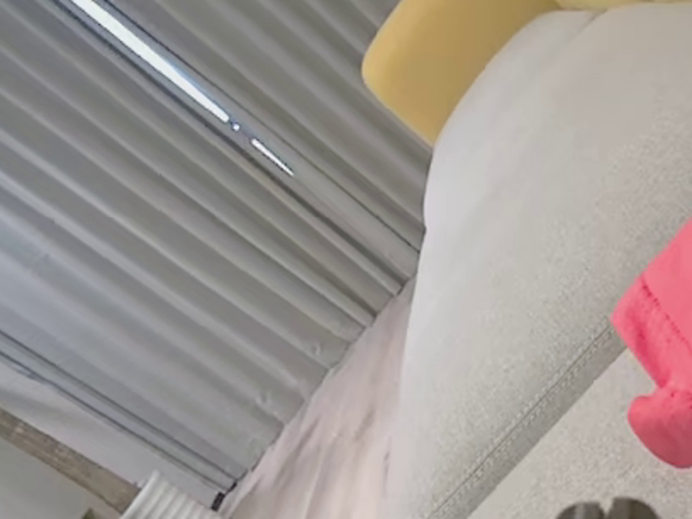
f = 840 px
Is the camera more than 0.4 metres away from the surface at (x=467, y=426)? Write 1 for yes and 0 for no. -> 1
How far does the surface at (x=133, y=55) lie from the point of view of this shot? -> 3.80 metres
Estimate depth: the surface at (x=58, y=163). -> 3.95 metres
